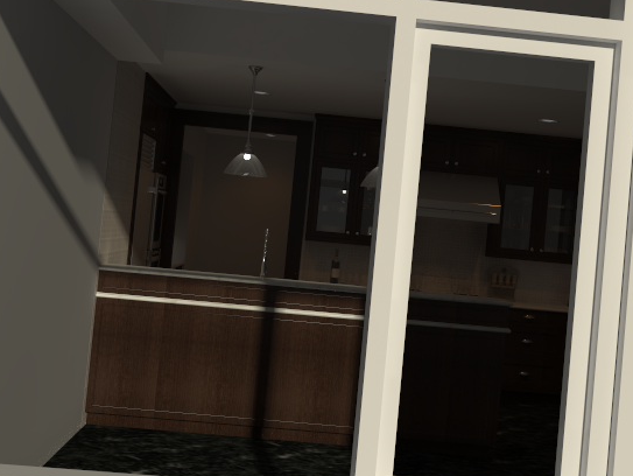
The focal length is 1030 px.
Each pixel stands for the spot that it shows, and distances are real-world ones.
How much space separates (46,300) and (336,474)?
6.79ft

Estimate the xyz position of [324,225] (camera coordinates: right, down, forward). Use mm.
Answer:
(81, -124, 10116)

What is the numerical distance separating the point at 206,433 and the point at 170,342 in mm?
682

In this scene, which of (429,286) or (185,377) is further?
(429,286)

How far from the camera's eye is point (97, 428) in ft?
23.1

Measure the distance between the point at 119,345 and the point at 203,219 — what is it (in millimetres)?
6896

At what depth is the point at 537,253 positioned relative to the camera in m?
10.2

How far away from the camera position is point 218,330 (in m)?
7.10

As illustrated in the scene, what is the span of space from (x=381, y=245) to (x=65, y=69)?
9.42ft

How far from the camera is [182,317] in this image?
709 centimetres

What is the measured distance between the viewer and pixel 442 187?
9.97 m

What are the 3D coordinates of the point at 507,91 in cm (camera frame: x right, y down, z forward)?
(139, -106, 741)

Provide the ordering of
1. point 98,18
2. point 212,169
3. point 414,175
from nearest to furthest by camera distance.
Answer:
point 414,175
point 98,18
point 212,169

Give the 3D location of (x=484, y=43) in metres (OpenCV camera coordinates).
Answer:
(0.55, -0.63, 3.32)

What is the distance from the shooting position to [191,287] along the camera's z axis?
7089 millimetres

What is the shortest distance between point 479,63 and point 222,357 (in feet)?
8.81

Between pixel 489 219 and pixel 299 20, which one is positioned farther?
pixel 489 219

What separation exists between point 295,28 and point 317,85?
1.10m

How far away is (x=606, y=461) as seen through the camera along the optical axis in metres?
3.30

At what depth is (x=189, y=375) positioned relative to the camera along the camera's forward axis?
7098mm

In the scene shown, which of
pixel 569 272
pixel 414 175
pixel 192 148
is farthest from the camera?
pixel 192 148

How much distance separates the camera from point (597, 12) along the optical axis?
6393 millimetres

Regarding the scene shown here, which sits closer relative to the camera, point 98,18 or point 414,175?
point 414,175
